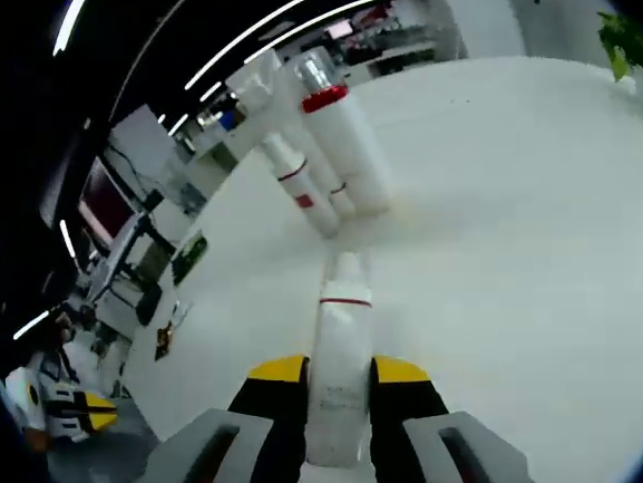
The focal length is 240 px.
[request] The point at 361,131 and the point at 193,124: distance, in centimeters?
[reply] 543.0 centimeters
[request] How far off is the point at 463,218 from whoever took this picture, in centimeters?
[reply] 17.9 centimeters
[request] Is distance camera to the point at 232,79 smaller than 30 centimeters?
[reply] Yes
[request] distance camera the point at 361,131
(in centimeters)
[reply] 18.0 centimeters
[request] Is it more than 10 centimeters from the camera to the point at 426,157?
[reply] Yes
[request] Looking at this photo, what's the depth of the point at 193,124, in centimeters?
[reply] 411.1 centimeters
